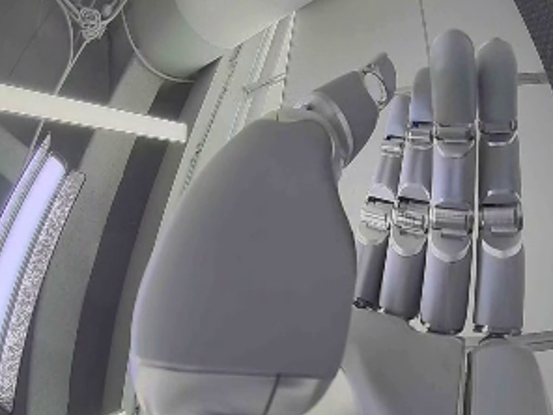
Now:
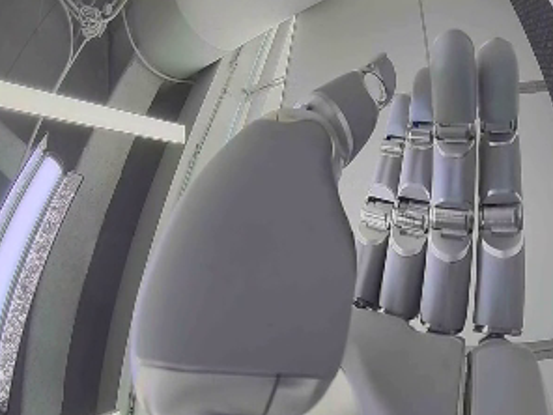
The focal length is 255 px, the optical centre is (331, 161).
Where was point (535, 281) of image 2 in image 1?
[537, 271]
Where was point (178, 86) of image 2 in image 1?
[179, 86]
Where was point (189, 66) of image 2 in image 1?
[189, 65]
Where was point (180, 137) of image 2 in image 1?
[181, 136]
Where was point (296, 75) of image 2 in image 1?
[295, 72]
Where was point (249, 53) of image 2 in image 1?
[249, 50]
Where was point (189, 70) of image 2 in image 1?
[189, 69]
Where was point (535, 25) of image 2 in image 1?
[533, 14]
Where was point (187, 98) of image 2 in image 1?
[188, 97]
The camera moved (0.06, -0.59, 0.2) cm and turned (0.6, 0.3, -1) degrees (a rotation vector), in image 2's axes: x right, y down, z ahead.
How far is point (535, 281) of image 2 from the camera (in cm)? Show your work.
In image 1: (537, 271)
Lens distortion: too large to triangulate
Depth ~ 63.8 cm
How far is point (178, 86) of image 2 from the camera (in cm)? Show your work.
In image 1: (179, 86)
Lens distortion: too large to triangulate
Depth ~ 160.1 cm
